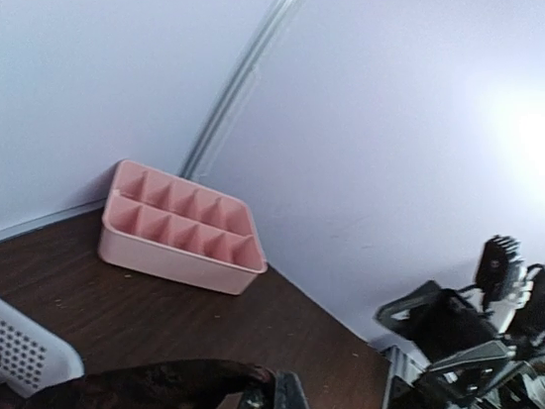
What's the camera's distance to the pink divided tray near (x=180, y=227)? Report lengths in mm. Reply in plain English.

I'd estimate 630 mm.

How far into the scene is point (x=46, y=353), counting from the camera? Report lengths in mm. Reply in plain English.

It's roughly 262 mm from the lens.

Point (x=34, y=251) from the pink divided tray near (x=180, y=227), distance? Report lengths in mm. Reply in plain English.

They're about 282 mm apart.

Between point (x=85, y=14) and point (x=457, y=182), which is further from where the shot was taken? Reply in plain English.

Point (x=457, y=182) lies farther out.

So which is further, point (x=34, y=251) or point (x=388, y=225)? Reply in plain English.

Point (x=388, y=225) is the farther one.

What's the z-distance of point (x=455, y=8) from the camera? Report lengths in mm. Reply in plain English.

It's about 558 mm away.

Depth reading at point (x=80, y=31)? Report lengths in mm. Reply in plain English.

I'd estimate 363 mm.

